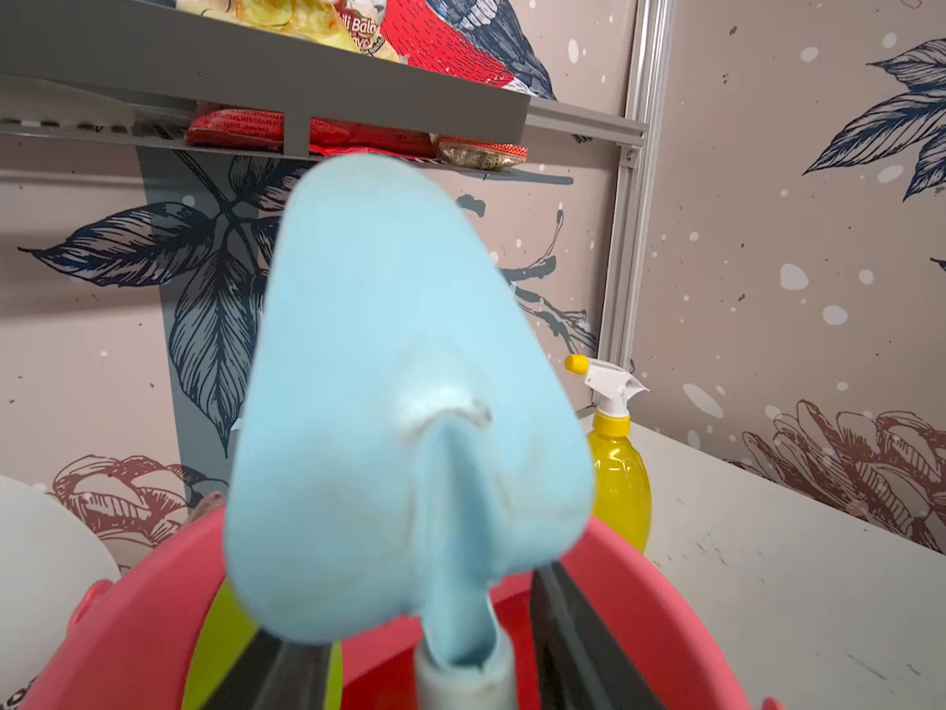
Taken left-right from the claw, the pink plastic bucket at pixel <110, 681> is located 10.5 cm left.
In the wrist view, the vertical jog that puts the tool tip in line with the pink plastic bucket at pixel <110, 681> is 7.2 cm down.
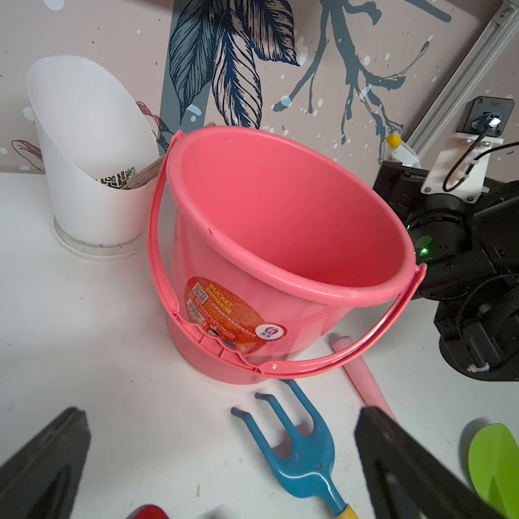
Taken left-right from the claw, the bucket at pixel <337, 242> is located 12.3 cm right.
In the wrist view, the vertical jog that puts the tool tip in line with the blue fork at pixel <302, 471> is 17.9 cm down.
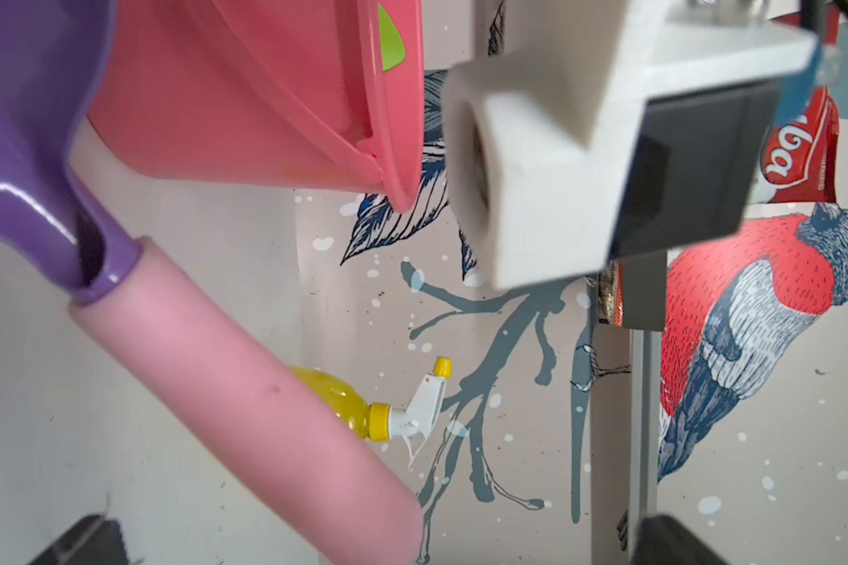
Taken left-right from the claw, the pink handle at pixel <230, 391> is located 2.8 cm left.
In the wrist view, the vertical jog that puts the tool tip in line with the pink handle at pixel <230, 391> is 2.3 cm up.
